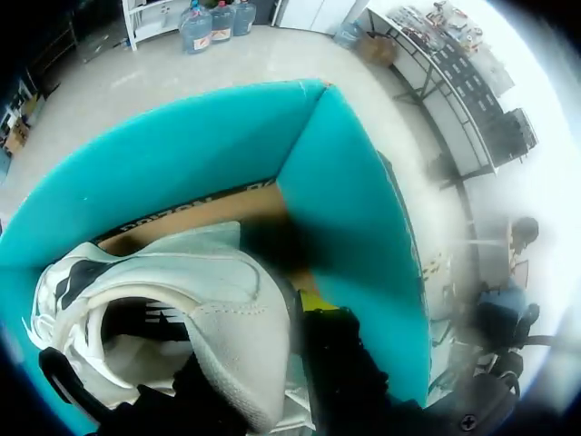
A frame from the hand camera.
| camera depth of the spot at pixel (429, 111) | 1652 mm |
| depth separation the spot at pixel (325, 264) to the spot at pixel (444, 242) | 1228 mm |
| depth to the spot at pixel (310, 73) | 1324 mm |
| the spot at pixel (209, 103) distance from viewpoint | 70 mm |
| d(the spot at pixel (444, 242), the spot at pixel (310, 73)) | 2048 mm |
| sensor-to-spot at pixel (293, 189) distance | 183 mm |
